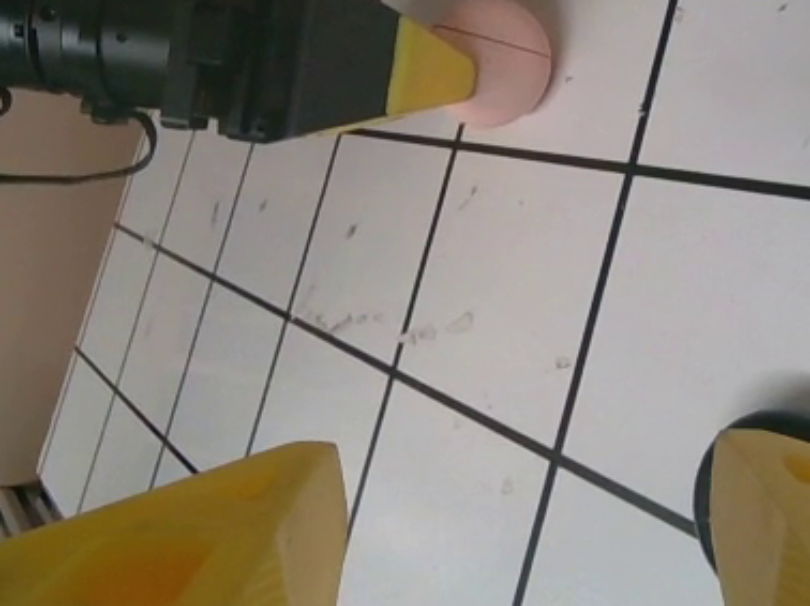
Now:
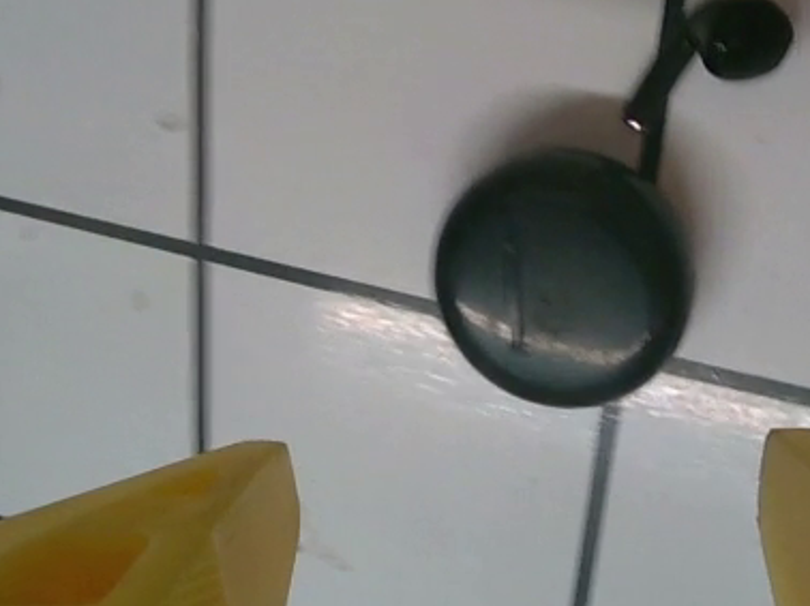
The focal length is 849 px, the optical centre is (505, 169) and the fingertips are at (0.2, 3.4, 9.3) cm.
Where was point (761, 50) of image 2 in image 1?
out of view
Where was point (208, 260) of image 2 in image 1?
[559, 465]
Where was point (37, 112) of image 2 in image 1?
[487, 345]
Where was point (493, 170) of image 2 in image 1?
[745, 413]
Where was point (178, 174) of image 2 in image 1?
[558, 400]
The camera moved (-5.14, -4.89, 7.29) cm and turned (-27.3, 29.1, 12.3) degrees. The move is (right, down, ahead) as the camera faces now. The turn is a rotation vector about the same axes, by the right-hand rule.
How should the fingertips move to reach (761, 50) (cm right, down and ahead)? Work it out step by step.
In image 1: out of view, so can't triangulate
Estimated depth ≈ 14.3 cm
Right of the camera = (x − centre x) × depth / focal length = (761 − 505) × 14.3 / 849 = 4.3 cm
Down from the camera = (y − centre y) × depth / focal length = (50 − 169) × 14.3 / 849 = -2.0 cm
From the fingertips = (right, down, depth) − fingertips = (4.3, -2.0, 14.3) − (0.2, 3.4, 9.3) = (4.1, -5.4, 5.0) cm
Between the fingers? no
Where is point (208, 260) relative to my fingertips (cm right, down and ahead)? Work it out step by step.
In image 1: (559, 465)
Lens distortion: small
With the camera's turn undone = (559, 465) rotated by (27.3, -29.1, -12.3) degrees = (126, 81)
Disparity in y = 81 − 260 = -179 px
Pixels from centre = 81 − 169 = -88 px
Depth = (focal length × move down − pixels from centre × move ahead) / disparity = (849 × (-4.89) − (-88) × 7.29) / (-179) = (-4151.61 − (-641.52)) / (-179) = -3510.09 / (-179) = 19.6 cm
Right of the camera = (x − centre x) × depth / focal length = (208 − 505) × 19.6 / 849 = -6.9 cm
Down from the camera = (y − centre y) × depth / focal length = (260 − 169) × 19.6 / 849 = 2.1 cm
From the fingertips = (right, down, depth) − fingertips = (-6.9, 2.1, 19.6) − (0.2, 3.4, 9.3) = (-7.1, -1.3, 10.3) cm
Between the fingers? no
